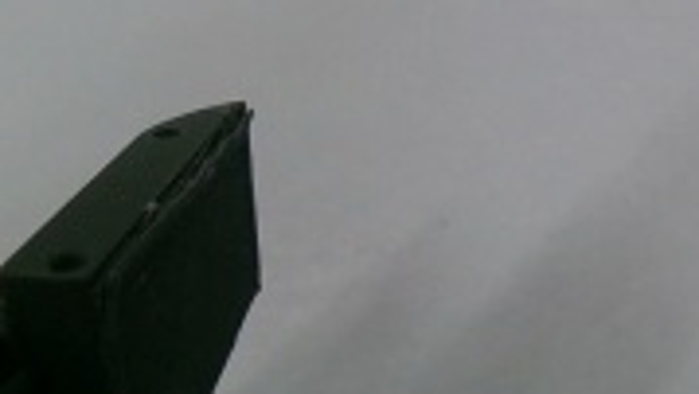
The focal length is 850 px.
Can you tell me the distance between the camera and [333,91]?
0.479ft

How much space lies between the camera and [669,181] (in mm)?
132

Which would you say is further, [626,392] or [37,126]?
[37,126]

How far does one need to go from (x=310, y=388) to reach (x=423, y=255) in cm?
2.5

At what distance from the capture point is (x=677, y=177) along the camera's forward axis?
0.132 m

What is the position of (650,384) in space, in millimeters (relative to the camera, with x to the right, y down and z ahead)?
(43, 27, 119)

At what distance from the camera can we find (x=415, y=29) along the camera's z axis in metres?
0.150

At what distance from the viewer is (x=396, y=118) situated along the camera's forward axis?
142 mm

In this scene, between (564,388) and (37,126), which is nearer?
(564,388)

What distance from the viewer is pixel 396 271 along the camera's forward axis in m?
0.131

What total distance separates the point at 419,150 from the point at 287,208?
23 mm

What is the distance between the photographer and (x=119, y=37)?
0.155 metres

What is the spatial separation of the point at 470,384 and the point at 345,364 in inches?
0.71

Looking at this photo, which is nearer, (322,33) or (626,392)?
(626,392)

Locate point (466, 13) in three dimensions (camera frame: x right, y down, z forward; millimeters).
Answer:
(21, -33, 150)

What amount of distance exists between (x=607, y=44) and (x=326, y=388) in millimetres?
75

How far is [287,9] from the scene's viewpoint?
15.4 cm

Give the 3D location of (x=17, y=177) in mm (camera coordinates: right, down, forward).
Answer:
(-52, -4, 145)

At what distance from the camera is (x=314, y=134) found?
0.468 feet

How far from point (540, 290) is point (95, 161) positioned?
0.074 metres
